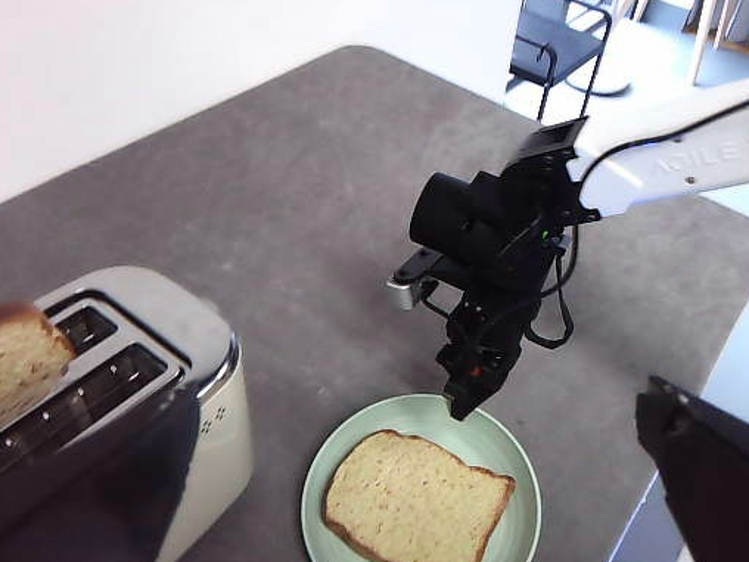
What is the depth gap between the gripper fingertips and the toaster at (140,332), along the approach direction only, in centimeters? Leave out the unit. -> 30.9
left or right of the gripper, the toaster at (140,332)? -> left
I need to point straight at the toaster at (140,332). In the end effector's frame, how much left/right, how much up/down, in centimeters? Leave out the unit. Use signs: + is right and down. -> -19.7, 13.6
